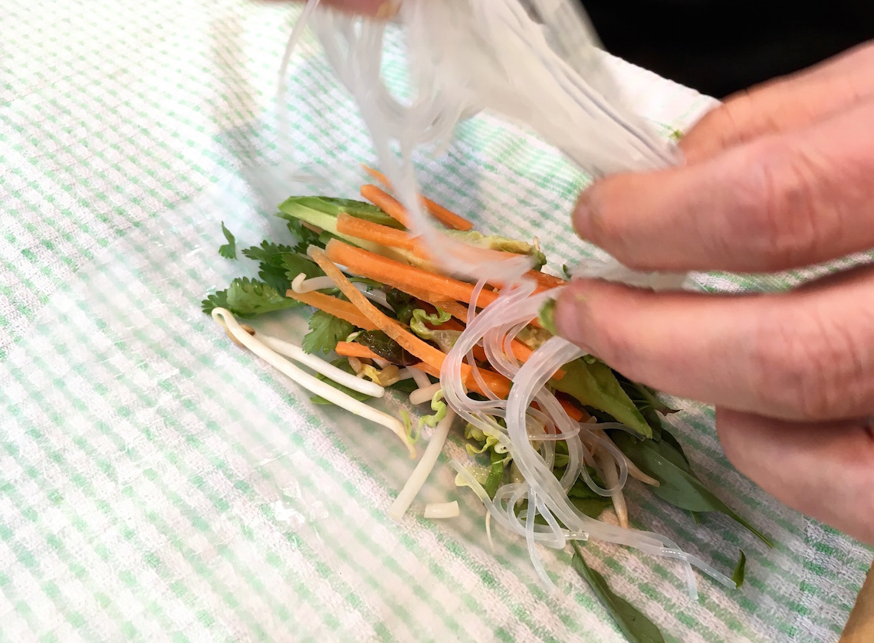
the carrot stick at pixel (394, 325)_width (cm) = 0.4
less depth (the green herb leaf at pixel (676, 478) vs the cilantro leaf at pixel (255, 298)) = green herb leaf
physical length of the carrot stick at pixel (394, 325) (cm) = 6.3
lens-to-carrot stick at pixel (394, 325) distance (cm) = 19.0
